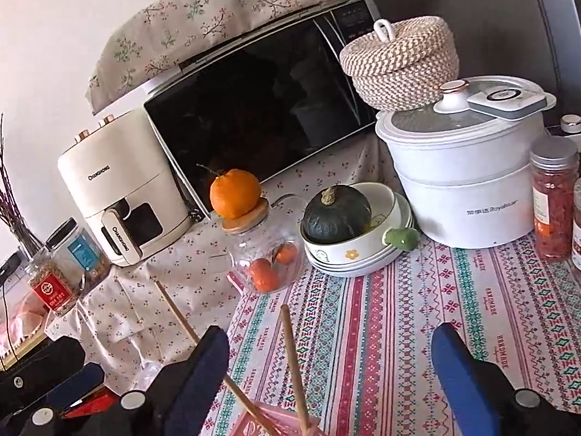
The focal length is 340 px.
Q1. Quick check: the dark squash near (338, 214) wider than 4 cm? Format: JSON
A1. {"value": true}

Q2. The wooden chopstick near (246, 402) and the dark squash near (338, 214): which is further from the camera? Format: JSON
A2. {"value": "dark squash"}

